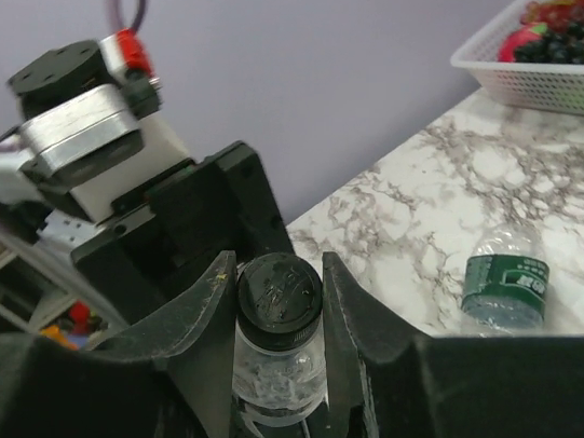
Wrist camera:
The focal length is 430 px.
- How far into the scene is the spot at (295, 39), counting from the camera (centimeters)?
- Approx. 68.3 centimeters.
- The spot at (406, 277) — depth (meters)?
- Approx. 0.540 meters.
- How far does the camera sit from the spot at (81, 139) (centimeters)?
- Approx. 16.8 centimeters.
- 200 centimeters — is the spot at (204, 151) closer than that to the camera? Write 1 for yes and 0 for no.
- 1
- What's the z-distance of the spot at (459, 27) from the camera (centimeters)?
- Approx. 73.0 centimeters.
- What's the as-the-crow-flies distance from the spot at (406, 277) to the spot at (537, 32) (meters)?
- Approx. 0.393 meters.
